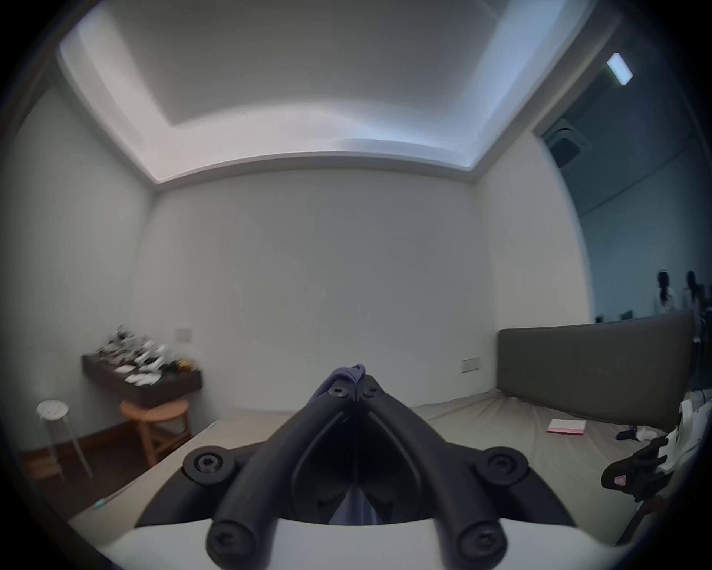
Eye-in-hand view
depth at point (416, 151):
1.58 m
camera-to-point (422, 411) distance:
1.20 m
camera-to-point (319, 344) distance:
1.34 m
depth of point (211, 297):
1.32 m
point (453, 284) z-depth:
1.49 m
